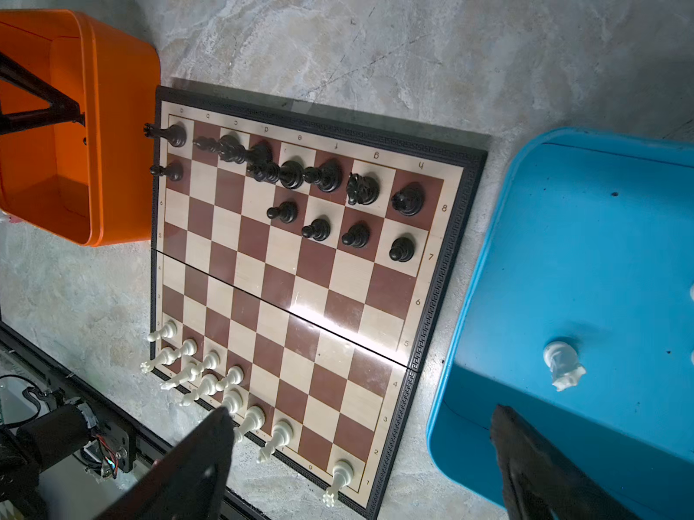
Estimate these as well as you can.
| end effector tip to the blue tray near [608, 225] distance | 172 mm |
| L/R of the board near [307, 279] w.r.t. gripper | Left |
| fingertip plane to the board near [307, 279] | 140 mm |
